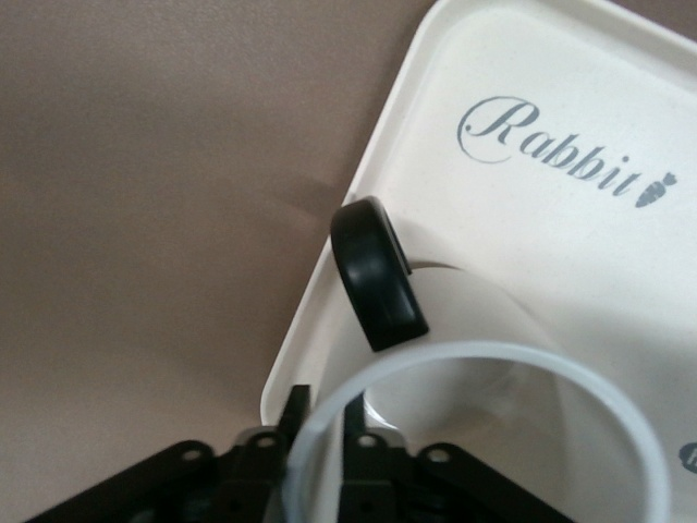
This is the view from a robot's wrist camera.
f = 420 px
Let me know whether the surface at <602, 102> is farther from the camera than 8 cm.
yes
I want to know how far the surface at <192, 41> is from the camera. (Unit: centimetres) Just the number.
16.4
Could you estimate how far the surface at <60, 21> is from the camera? (Unit: centimetres) Just the number.
16.5
distance camera the surface at <243, 133>
(Unit: centimetres) Just the number.
17.1
What distance separates the surface at <433, 381> from the surface at <60, 21>? (Unit: centimetres) Just the number.
21.3
